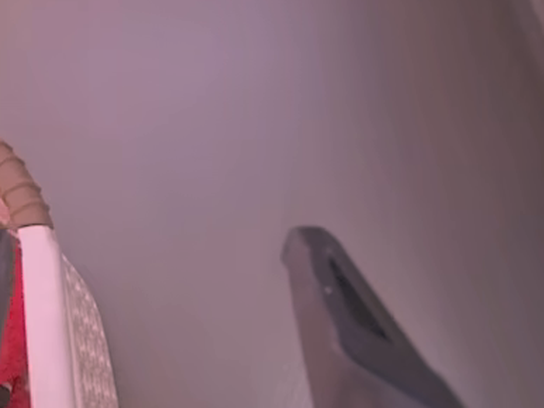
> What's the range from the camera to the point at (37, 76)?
Looking through the camera, the point at (37, 76) is about 0.347 meters away.
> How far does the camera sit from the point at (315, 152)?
Along the camera's viewing axis, the point at (315, 152) is 0.323 meters out.
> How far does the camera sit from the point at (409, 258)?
The distance between the lens and the point at (409, 258) is 0.305 meters.
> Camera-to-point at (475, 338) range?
The z-distance from the camera to the point at (475, 338) is 0.292 meters.
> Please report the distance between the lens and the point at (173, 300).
Measured from the camera, the point at (173, 300) is 0.305 meters away.
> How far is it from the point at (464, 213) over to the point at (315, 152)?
The segment joining the point at (464, 213) and the point at (315, 152) has a length of 0.066 meters.
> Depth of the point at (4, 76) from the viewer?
Seen from the camera, the point at (4, 76) lies at a depth of 0.349 meters.
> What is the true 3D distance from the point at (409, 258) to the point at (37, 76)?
As the crow flies, the point at (409, 258) to the point at (37, 76) is 0.203 meters.
